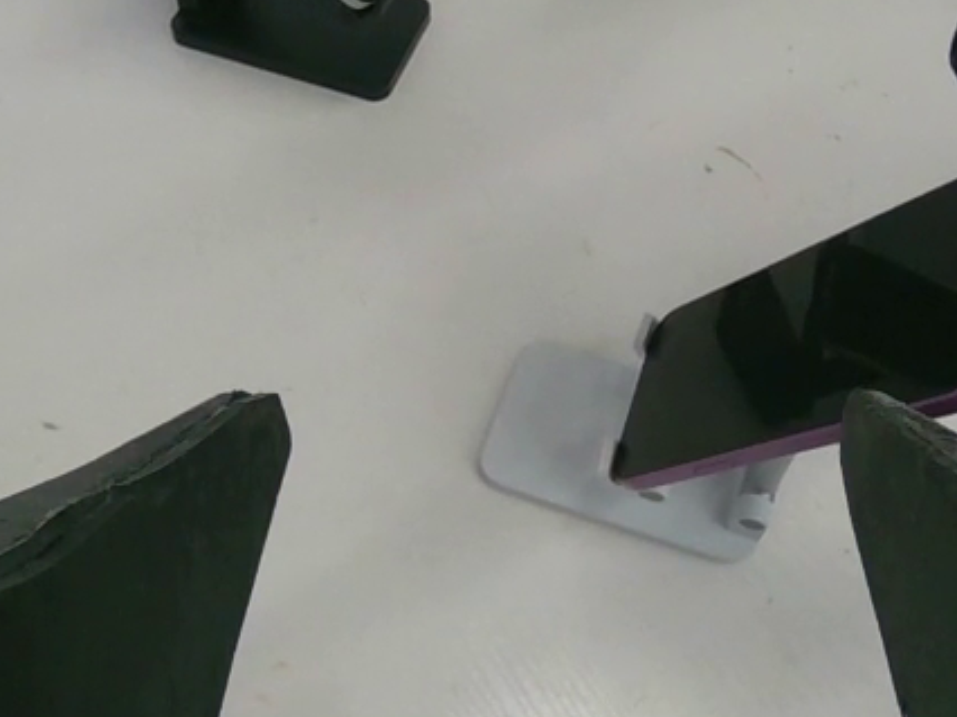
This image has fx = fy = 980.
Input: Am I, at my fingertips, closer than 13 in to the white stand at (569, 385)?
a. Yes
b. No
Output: a
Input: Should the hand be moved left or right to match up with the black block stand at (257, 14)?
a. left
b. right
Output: a
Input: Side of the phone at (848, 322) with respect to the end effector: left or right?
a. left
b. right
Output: b
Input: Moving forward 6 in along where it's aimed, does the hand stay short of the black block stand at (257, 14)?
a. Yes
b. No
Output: a
